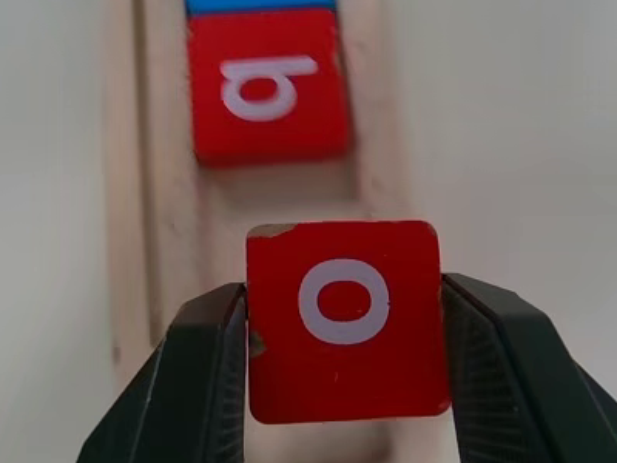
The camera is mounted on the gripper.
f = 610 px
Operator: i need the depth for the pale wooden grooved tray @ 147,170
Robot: 121 millimeters
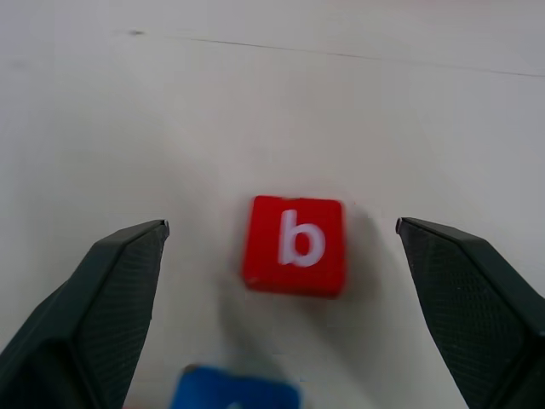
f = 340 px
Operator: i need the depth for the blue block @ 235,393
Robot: 89 millimeters
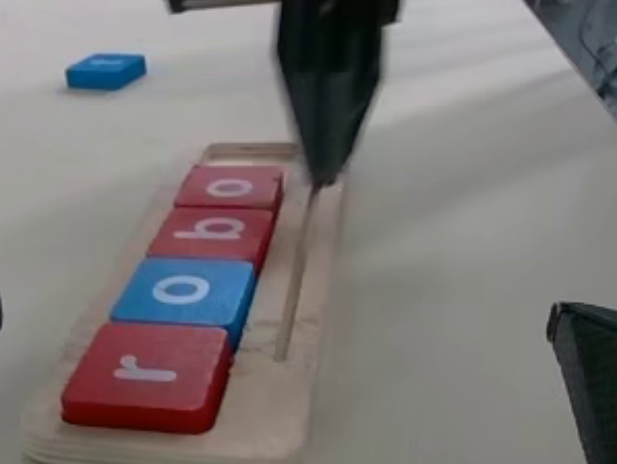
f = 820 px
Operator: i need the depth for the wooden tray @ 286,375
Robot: 167 millimeters
